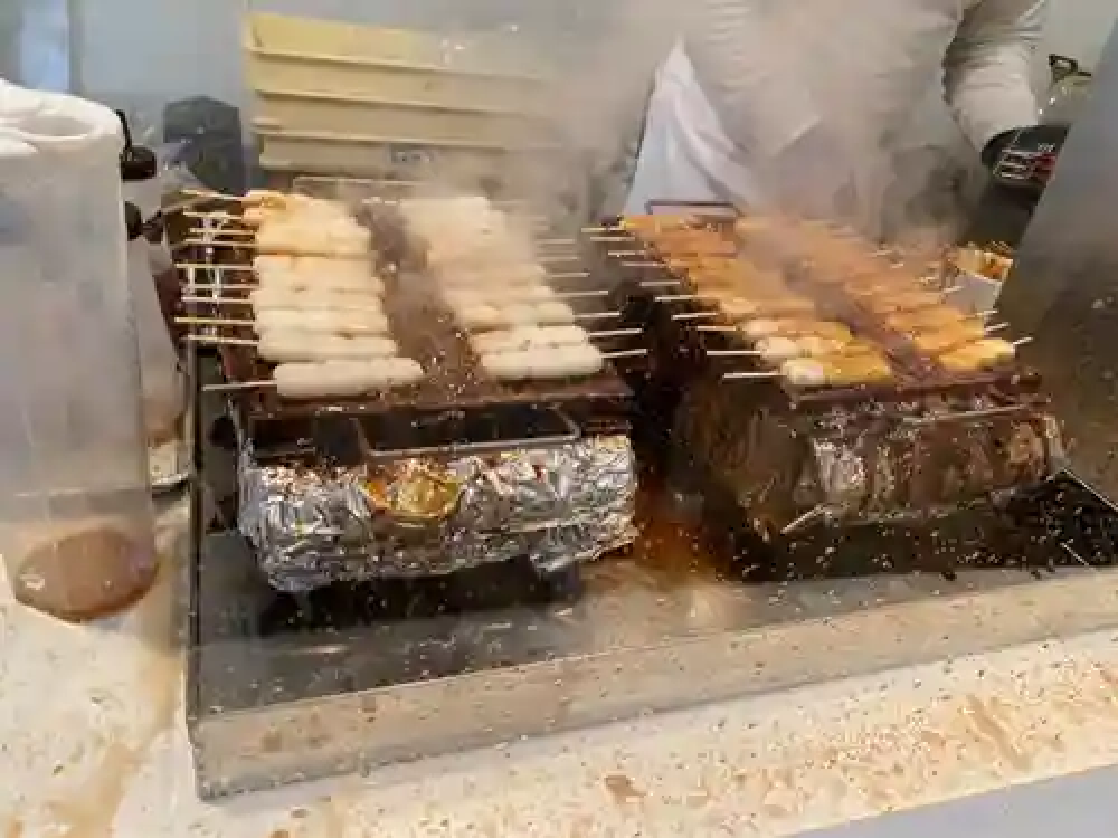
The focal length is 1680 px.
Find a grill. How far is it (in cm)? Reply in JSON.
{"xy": [823, 427], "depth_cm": 146.8}
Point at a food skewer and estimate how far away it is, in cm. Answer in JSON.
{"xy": [334, 378], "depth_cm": 133.7}
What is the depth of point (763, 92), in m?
2.125
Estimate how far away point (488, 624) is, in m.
1.404
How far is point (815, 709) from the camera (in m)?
1.435
